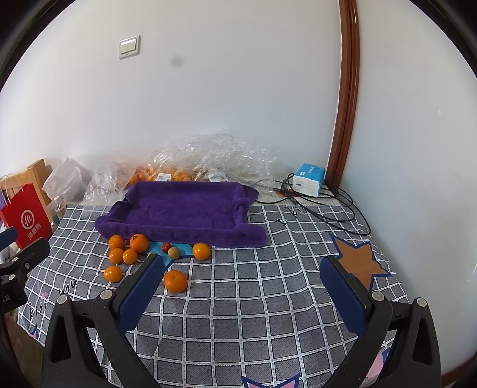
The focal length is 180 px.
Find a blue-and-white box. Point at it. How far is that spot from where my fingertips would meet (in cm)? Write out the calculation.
Where the fingertips would meet: pixel (243, 254), depth: about 12.9 cm
Blue-and-white box: pixel (309, 180), depth: about 54.4 cm
Ahead = object depth - fingertip depth = 54.4 - 12.9 = 41.5 cm
Right of the fingertips: about 20.7 cm
Down from the fingertips: about -10.9 cm
Total distance = sqrt(ahead^2 + right^2 + down^2) = sqrt(41.5^2 + 20.7^2 + (-10.9)^2) = 47.6 cm
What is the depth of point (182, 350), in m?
0.193
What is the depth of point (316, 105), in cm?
57.3
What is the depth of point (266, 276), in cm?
31.9
